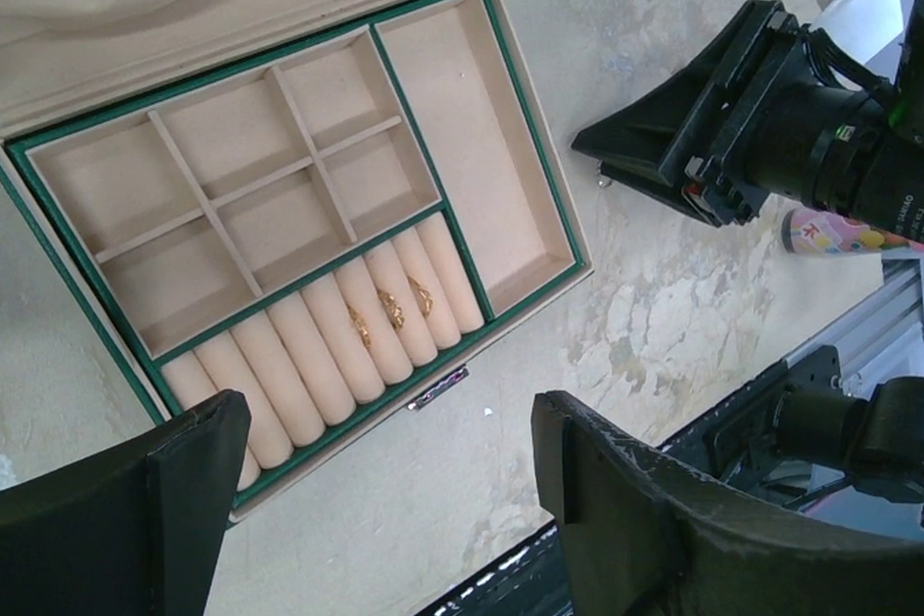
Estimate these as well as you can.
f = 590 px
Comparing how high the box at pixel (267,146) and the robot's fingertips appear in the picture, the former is higher.
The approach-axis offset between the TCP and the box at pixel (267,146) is 14 cm.
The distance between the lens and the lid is 19 cm.
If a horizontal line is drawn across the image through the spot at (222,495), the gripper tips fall above it.
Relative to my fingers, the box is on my left.
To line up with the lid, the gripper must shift left.
